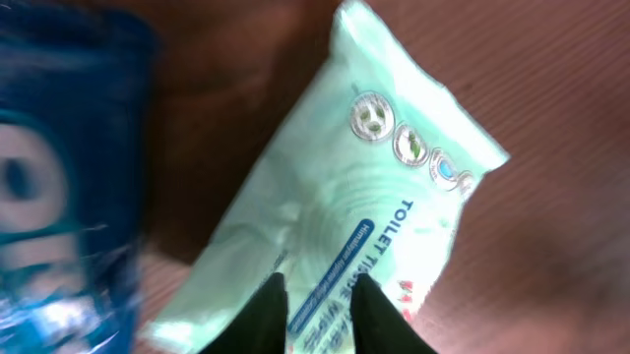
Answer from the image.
relative to the blue Oreo pack located at (73, 281), is the mint-green wipes packet located at (375, 162) left or right in the picture?
=> right
Hey, in this wrist-cam shot, is the blue Oreo pack located at (73, 281) down or up from the mint-green wipes packet located at (375, 162)?
=> down
